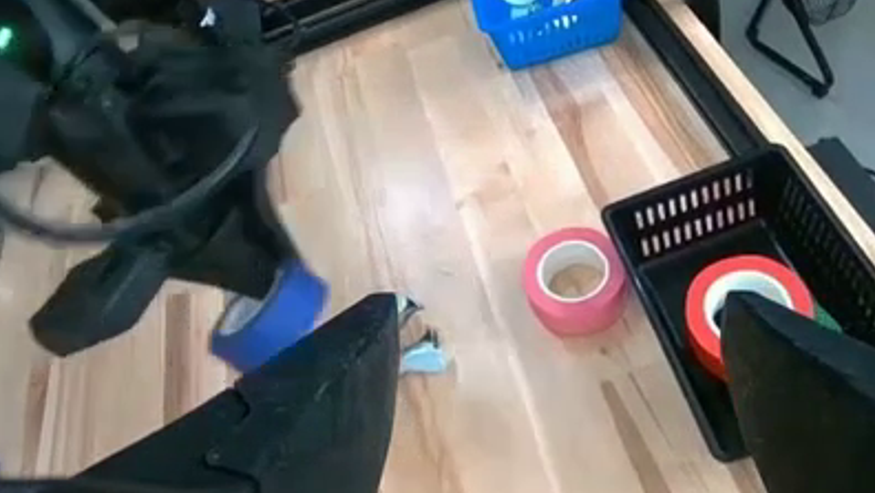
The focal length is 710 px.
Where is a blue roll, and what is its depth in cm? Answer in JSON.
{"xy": [252, 339], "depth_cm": 33.8}
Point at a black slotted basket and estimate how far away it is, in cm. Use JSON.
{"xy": [743, 208], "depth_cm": 43.3}
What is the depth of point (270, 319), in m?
0.34
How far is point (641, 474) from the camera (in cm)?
37.3
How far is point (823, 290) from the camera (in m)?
0.40
